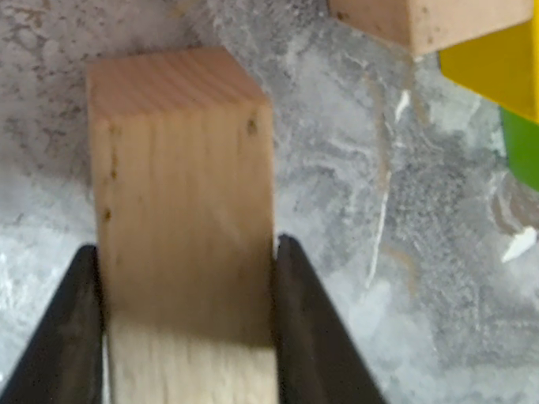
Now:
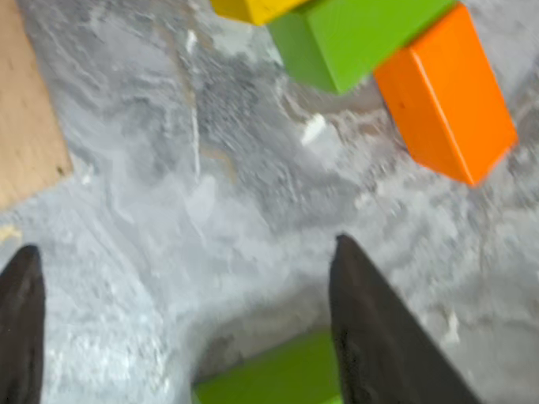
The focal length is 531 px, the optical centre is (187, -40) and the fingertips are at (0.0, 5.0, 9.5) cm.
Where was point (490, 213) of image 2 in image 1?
out of view
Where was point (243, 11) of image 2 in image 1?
[523, 98]
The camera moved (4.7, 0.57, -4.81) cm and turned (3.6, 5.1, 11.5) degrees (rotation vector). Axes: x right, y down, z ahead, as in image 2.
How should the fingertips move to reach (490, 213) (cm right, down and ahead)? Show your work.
Same point in image 1: out of view, so can't triangulate
Estimated depth ≈ 24.0 cm
Right of the camera ≈ 13.8 cm
Down from the camera ≈ 10.7 cm
From the fingertips = (right, down, depth) − fingertips = (13.8, 10.7, 24.0) − (0.0, 5.0, 9.5) = (13.8, 5.7, 14.5) cm
Is that point where the fingertips would close? no
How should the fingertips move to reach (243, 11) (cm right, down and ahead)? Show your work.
Same point in image 1: (523, 98)
Lens distortion: small
Corrected for the turn = (523, 98) rotated by (-3.6, -5.1, -11.5) degrees = (487, 63)
Shift in x = 487 − 243 = 244 px
Pixels from centre = 487 − 187 = 300 px
Depth = (focal length × move right − pixels from centre × move ahead) ÷ shift = (531 × 4.7 − 300 × (-4.81)) ÷ 244 = (2495.7 − (-1443)) ÷ 244 = 3938.7 ÷ 244 = 16.1 cm
Right of the camera = (x − centre x) × depth ÷ focal length = (243 − 187) × 16.1 ÷ 531 = 1.7 cm
Down from the camera = (y − centre y) × depth ÷ focal length = (11 − (-40)) × 16.1 ÷ 531 = 1.5 cm
From the fingertips = (right, down, depth) − fingertips = (1.7, 1.5, 16.1) − (0.0, 5.0, 9.5) = (1.7, -3.5, 6.6) cm
Is that point where the fingertips would close? no
